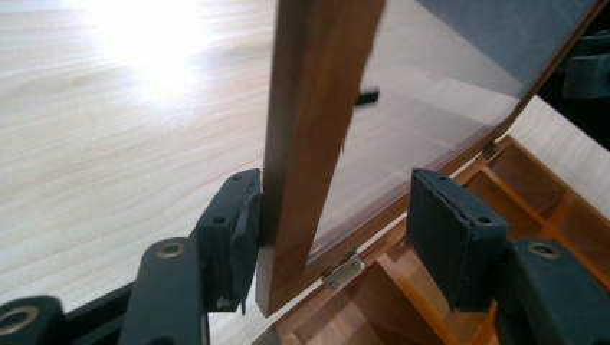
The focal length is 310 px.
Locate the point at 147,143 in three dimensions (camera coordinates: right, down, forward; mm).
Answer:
(-112, -21, 220)

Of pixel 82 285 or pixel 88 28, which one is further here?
pixel 88 28

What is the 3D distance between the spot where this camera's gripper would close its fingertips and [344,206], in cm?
0.9

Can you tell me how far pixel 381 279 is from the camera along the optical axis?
0.536ft

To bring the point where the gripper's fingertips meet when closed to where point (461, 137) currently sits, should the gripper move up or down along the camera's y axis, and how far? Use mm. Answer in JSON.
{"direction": "up", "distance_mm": 30}

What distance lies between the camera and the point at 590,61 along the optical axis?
17.8 centimetres

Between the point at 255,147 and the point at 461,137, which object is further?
the point at 255,147

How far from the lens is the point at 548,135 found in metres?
0.410

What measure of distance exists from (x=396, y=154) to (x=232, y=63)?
0.220m

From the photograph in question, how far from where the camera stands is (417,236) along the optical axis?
0.090 m

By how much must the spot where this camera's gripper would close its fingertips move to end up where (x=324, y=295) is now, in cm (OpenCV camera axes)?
(-0.1, 4.5, 2.0)

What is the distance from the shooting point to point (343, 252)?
15.0cm

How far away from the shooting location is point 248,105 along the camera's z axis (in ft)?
0.890

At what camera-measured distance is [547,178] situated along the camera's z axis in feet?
0.817

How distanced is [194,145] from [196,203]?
4.9cm

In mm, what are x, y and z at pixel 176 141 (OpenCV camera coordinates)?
(-94, -23, 228)

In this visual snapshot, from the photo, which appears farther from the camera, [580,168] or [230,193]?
[580,168]

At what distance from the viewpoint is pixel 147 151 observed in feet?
0.709

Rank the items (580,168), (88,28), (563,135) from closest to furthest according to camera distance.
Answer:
(88,28)
(580,168)
(563,135)

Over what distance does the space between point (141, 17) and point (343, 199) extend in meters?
0.296

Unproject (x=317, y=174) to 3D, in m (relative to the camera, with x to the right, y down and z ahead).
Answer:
(0.003, 0.000, 0.077)

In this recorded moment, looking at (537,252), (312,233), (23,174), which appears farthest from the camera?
(23,174)

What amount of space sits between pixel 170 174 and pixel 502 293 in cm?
19.9

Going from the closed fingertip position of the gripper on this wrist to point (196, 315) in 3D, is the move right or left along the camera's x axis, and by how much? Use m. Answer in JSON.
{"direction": "left", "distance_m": 0.027}

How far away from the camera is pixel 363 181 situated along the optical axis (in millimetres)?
117

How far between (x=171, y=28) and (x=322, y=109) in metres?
0.300

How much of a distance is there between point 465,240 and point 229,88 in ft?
0.815
